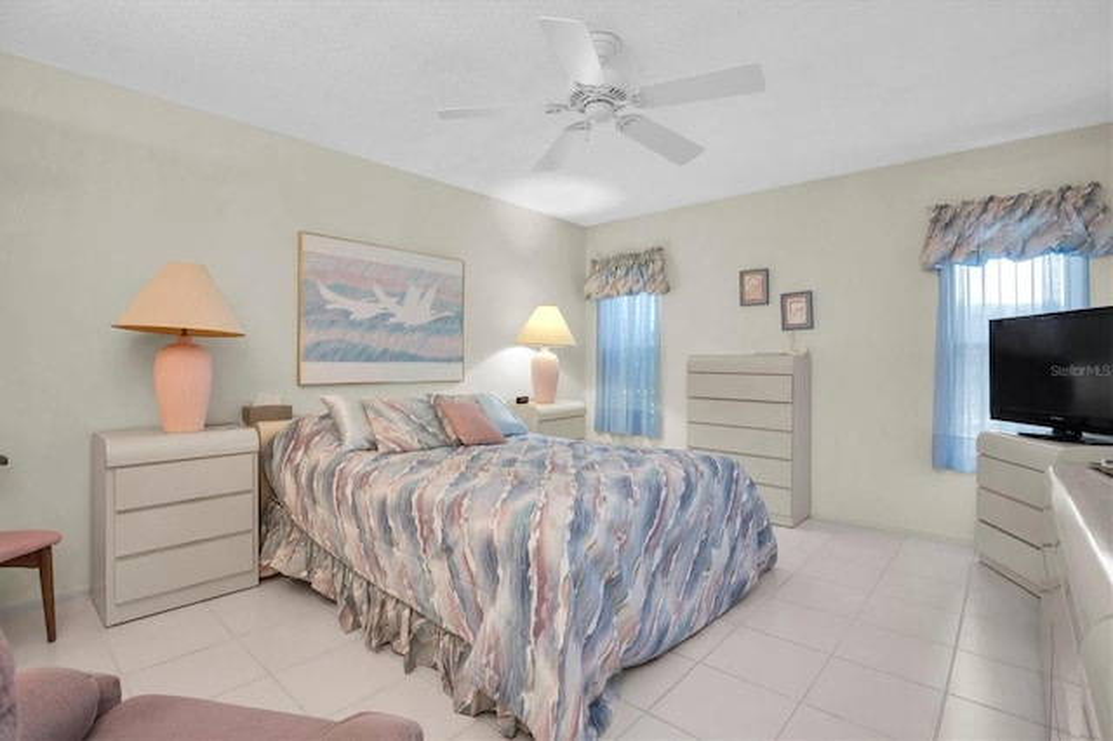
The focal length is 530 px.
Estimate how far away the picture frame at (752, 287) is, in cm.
424.2
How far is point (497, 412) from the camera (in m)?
3.45
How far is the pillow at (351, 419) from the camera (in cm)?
283.2
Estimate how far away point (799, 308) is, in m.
4.02
